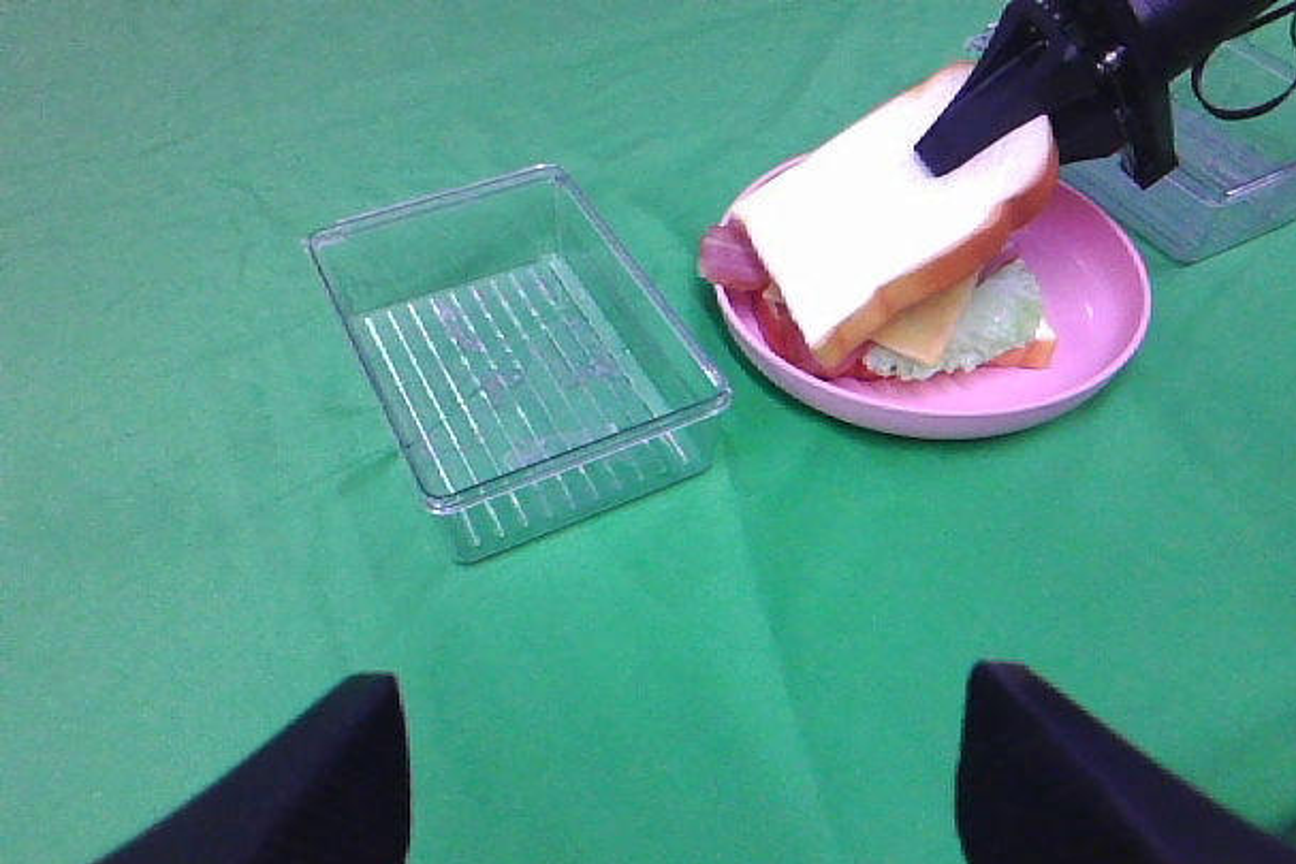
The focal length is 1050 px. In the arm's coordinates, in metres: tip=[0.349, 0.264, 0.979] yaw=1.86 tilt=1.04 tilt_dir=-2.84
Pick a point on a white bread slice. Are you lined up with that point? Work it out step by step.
White bread slice: pixel (857, 233)
Going straight down, the gripper lands: below the image
Offset right in the image ≈ 0.080 m
Offset up in the image ≈ 0.322 m
Image right, in the arm's axes = (cos(yaw), sin(yaw)) = (cos(1.86), sin(1.86)) = (-0.285, 0.958)
Image up, in the arm's axes = (-sin(yaw), cos(yaw)) = (-0.958, -0.285)
Move = offset right * image right + offset up * image up = 0.080 * (-0.285, 0.958) + 0.322 * (-0.958, -0.285) = (-0.331, -0.015) m
New position = tip + move = (0.349, 0.264) + (-0.331, -0.015) = (0.018, 0.249) m
Length of the move = sqrt((-0.331)^2 + (-0.015)^2) = 0.331 m
Lined up (within 0.02 m)? 0.331 >= 0.02, so no
